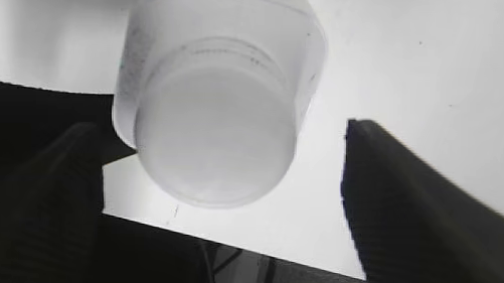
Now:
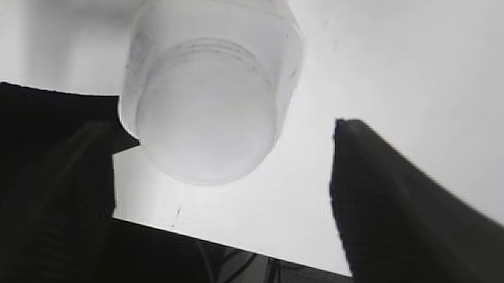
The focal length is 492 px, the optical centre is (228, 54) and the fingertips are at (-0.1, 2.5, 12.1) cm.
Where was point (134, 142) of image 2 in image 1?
[129, 151]
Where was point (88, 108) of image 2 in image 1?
[76, 107]
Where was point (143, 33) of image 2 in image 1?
[141, 30]
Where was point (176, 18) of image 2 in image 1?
[180, 12]
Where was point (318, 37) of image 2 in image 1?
[331, 28]
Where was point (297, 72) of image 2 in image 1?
[317, 75]
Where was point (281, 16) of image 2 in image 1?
[300, 10]
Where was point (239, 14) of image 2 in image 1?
[252, 10]
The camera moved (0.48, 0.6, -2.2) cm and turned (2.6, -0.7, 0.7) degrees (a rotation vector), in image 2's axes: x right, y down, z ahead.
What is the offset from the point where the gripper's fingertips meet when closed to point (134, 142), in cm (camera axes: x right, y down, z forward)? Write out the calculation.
Same point in image 1: (129, 151)
Lens distortion: small
Without the rotation = (129, 151) rotated by (-2.6, 0.7, -0.7) degrees = (136, 175)
Shift in y = 175 - 142 = 33 px
Pixels from centre = 175 - 54 = 121 px
Depth = (focal length * move down - pixels from centre * move ahead) / shift = (492 * 0.6 - 121 * (-2.2)) / 33 = (295.2 - (-266.2)) / 33 = 561.4 / 33 = 17.0 cm
Right of the camera = (x - centre x) * depth / focal length = (134 - 228) * 17.0 / 492 = -3.2 cm
Down from the camera = (y - centre y) * depth / focal length = (142 - 54) * 17.0 / 492 = 3.0 cm
From the fingertips = (right, down, depth) - fingertips = (-3.2, 3.0, 17.0) - (-0.1, 2.5, 12.1) = (-3.1, 0.5, 4.9) cm
Between the fingers? no
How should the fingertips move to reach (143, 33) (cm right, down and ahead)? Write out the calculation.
Same point in image 1: (141, 30)
Lens distortion: small
Without the rotation = (141, 30) rotated by (-2.6, 0.7, -0.7) degrees = (147, 53)
Shift in y = 53 - 33 = 20 px
Pixels from centre = 53 - 54 = -1 px
Depth = (focal length * move down - pixels from centre * move ahead) / shift = (492 * 0.6 - (-1) * (-2.2)) / 20 = (295.2 - 2.2) / 20 = 293 / 20 = 14.7 cm
Right of the camera = (x - centre x) * depth / focal length = (143 - 228) * 14.7 / 492 = -2.5 cm
Down from the camera = (y - centre y) * depth / focal length = (33 - 54) * 14.7 / 492 = -0.6 cm
From the fingertips = (right, down, depth) - fingertips = (-2.5, -0.6, 14.7) - (-0.1, 2.5, 12.1) = (-2.4, -3.1, 2.6) cm
Between the fingers? no
